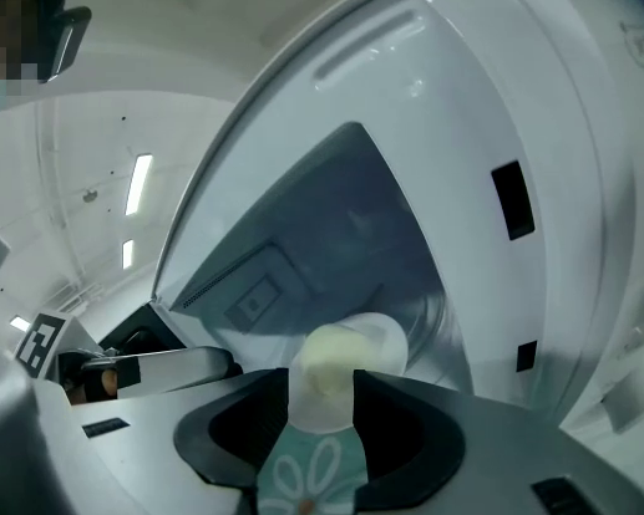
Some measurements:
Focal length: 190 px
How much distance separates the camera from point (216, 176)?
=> The depth is 7.8 cm.
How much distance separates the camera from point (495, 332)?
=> The depth is 5.9 cm.
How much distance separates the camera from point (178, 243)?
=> The depth is 11.6 cm.
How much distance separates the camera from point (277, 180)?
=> The depth is 7.0 cm.
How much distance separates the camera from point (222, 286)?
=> The depth is 28.8 cm.
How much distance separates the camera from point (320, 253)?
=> The depth is 38.2 cm.
